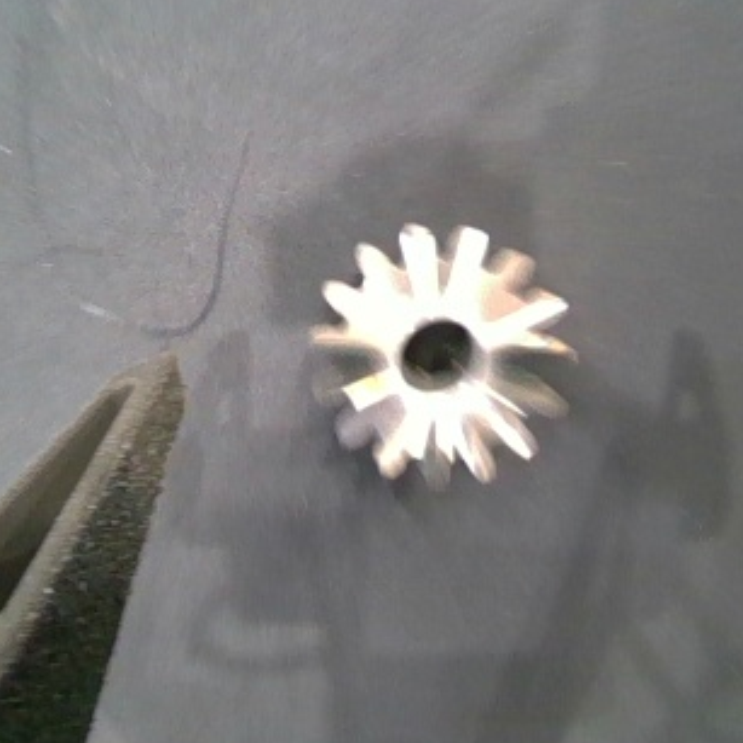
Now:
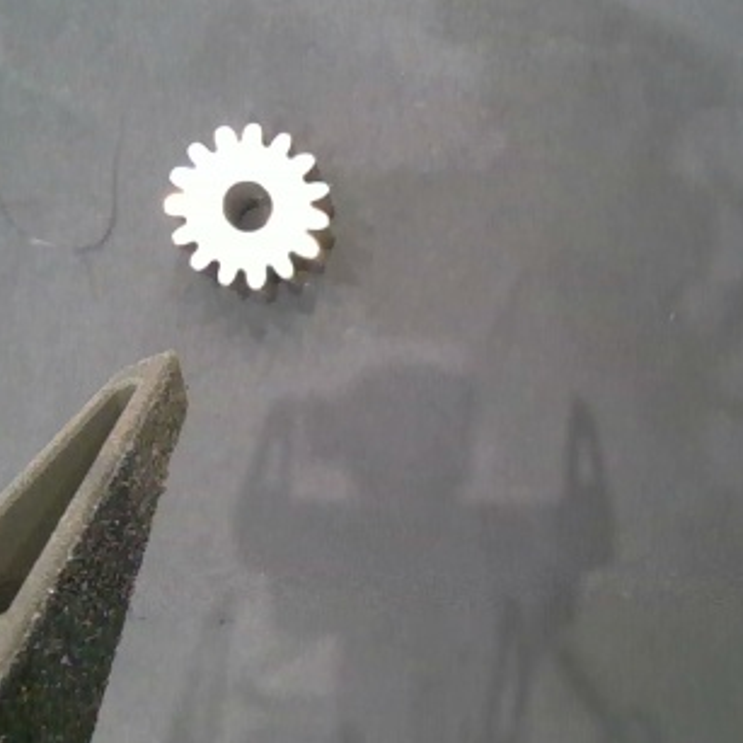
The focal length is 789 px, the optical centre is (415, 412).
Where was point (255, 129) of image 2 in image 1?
[469, 237]
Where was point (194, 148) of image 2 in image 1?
[365, 252]
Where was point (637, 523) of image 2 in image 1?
out of view
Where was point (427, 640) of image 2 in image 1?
out of view
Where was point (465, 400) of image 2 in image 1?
[670, 619]
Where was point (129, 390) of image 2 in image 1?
on the gripper
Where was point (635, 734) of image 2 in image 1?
out of view
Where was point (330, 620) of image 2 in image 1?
out of view
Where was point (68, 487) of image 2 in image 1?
on the gripper
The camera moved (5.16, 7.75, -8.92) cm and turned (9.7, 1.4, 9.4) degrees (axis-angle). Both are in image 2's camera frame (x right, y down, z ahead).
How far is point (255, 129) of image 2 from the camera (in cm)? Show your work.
In image 1: (469, 237)
Lens distortion: small
Corrected for the turn = (469, 237) rotated by (-9.7, -1.4, -9.4) degrees = (431, 368)
Shift in y = 368 − 129 = 239 px
Pixels from centre = 368 − 412 = -44 px
Depth = (focal length × move down − pixels from centre × move ahead) / shift = (789 × 7.75 − (-44) × (-8.92)) / 239 = (6114.75 − 392.48) / 239 = 5722.27 / 239 = 23.9 cm
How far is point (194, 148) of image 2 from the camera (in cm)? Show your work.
In image 1: (365, 252)
Lens distortion: small
Corrected for the turn = (365, 252) rotated by (-9.7, -1.4, -9.4) degrees = (333, 399)
Shift in y = 399 − 148 = 251 px
Pixels from centre = 399 − 412 = -13 px
Depth = (focal length × move down − pixels from centre × move ahead) / shift = (789 × 7.75 − (-13) × (-8.92)) / 251 = (6114.75 − 115.96) / 251 = 5998.79 / 251 = 23.9 cm
